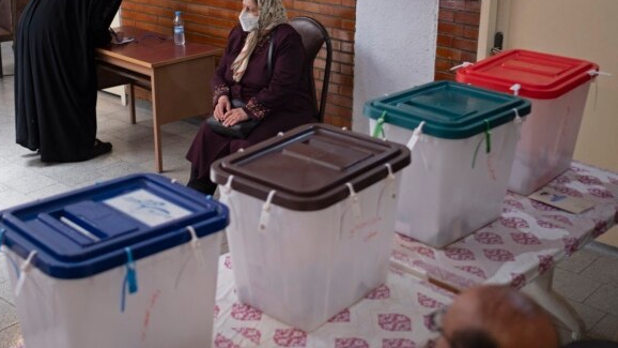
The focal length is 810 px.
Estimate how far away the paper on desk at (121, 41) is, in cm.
547.7
